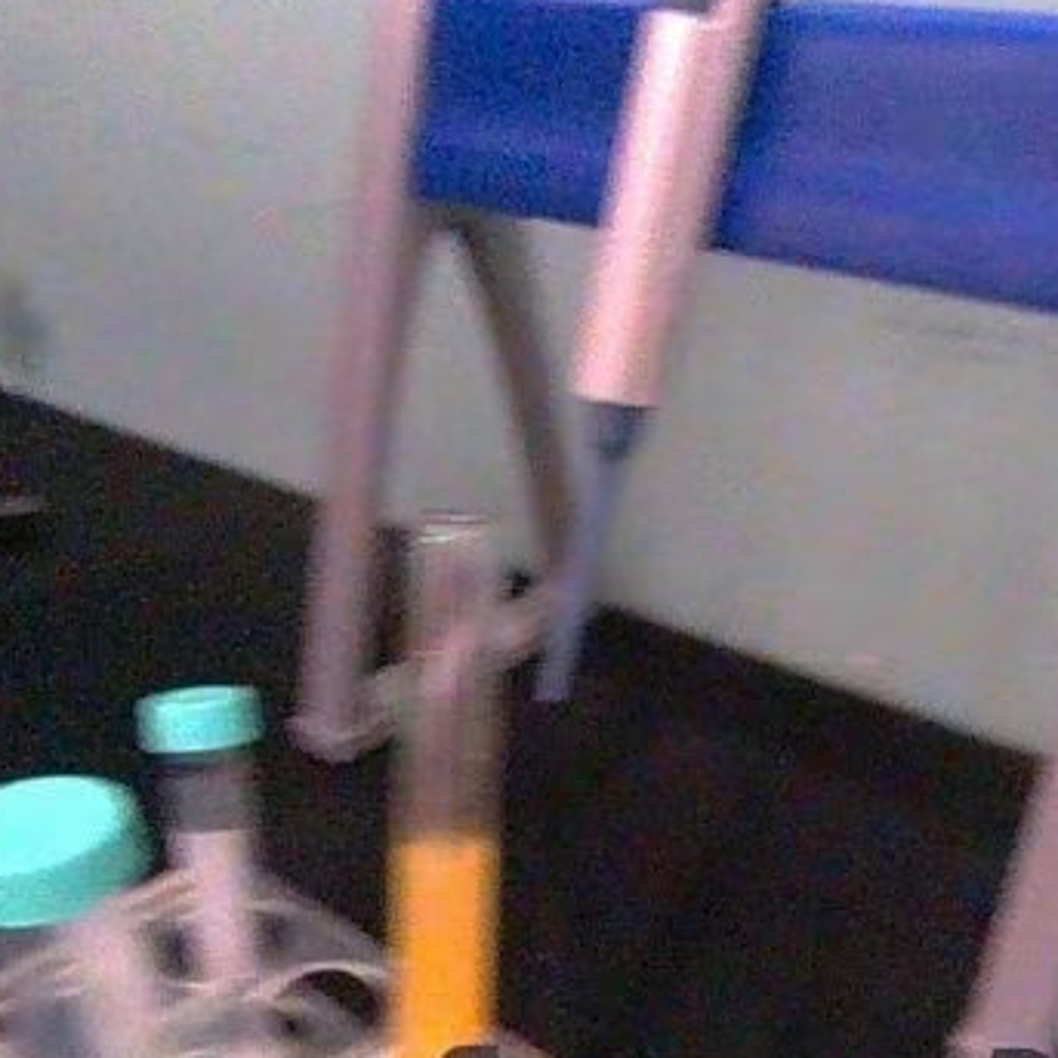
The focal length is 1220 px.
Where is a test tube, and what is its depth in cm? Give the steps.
Location: (445, 744)
Endpoints: (393, 831), (495, 831)
Span in pixels = 495 - 393 = 102 px
True span ≈ 2.1 cm
Distance = focal length * true span / span in pixels = 1220 * 2.1 / 102 = 25.1 cm
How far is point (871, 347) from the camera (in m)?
0.471
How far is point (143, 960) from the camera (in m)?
0.256
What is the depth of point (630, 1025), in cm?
36.5
